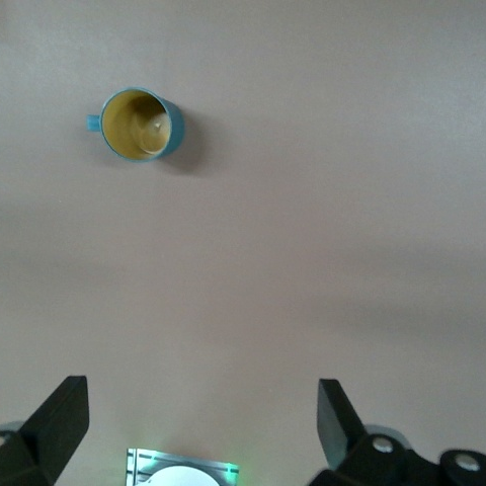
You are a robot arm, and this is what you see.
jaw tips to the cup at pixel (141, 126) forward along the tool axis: 39 centimetres
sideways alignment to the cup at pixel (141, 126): Left by 11 centimetres
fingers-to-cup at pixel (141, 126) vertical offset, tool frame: Up by 18 centimetres
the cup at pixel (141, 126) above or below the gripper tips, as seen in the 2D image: Above
